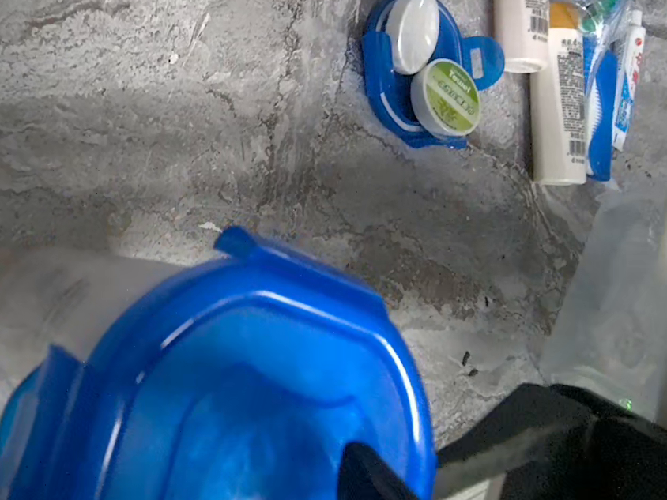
Input: Tell me how far into the scene the surface at x=171, y=189 sits, measured from the camera. (in centimetres)
Output: ~23.4 cm
Input: Which is at less depth: the surface at x=176, y=443 or the surface at x=250, y=216?
Output: the surface at x=176, y=443
Input: Report the depth value at the surface at x=533, y=246. (in centimetres)
Output: ~44.0 cm
Input: Can you tell how far the surface at x=207, y=241 is from the camera, in centimetres?
Output: ~25.0 cm
Input: need distance the surface at x=250, y=216 to the surface at x=207, y=241
(in centimetres)
Output: ~2.8 cm
Input: Along the camera's viewing axis, how much farther is the surface at x=504, y=238 than the surface at x=369, y=300, in centimetres?
Output: ~30.1 cm
Input: Can you estimate how far the surface at x=171, y=189 is from the surface at x=504, y=238, in centimetres?
Output: ~25.7 cm
Input: How far is the surface at x=533, y=246 to the surface at x=176, y=443, in centimetres?
Output: ~38.9 cm
